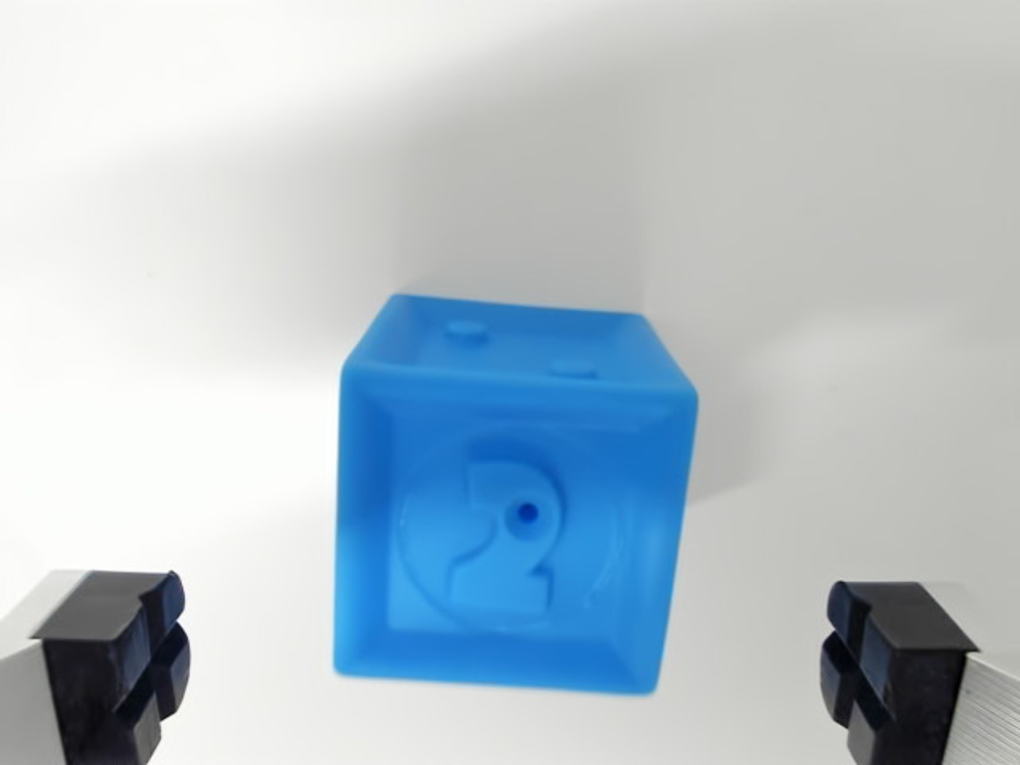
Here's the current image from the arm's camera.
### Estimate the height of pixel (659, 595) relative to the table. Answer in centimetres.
5 centimeters

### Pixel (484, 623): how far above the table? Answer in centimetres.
5 centimeters

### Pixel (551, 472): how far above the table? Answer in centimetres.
5 centimeters

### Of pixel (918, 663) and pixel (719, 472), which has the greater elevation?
pixel (918, 663)

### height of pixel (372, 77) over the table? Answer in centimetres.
0 centimeters

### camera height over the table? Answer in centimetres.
17 centimeters

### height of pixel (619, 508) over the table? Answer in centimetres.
5 centimeters

